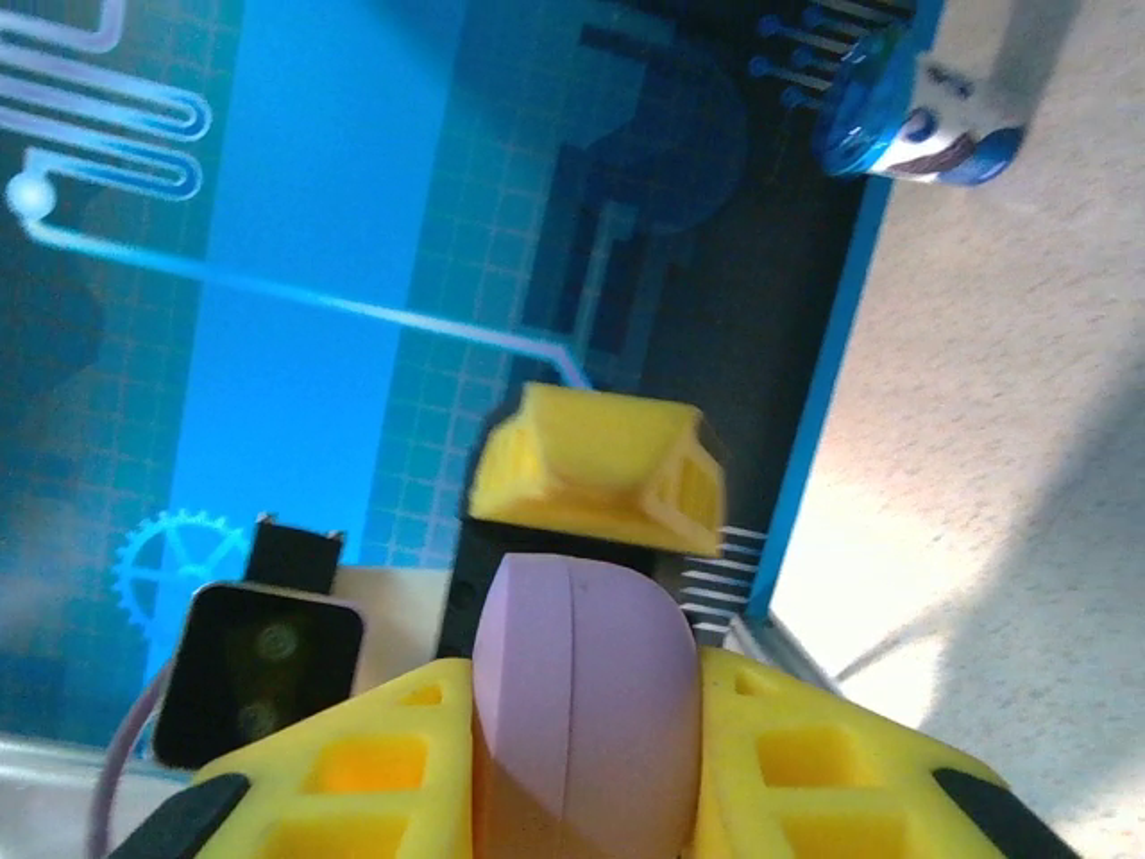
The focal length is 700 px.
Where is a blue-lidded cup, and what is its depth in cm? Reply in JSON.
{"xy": [900, 115], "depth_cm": 43.4}
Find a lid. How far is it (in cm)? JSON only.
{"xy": [868, 97], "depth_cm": 45.4}
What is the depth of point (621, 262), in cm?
68.3
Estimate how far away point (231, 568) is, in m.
0.705
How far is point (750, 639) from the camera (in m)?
0.690
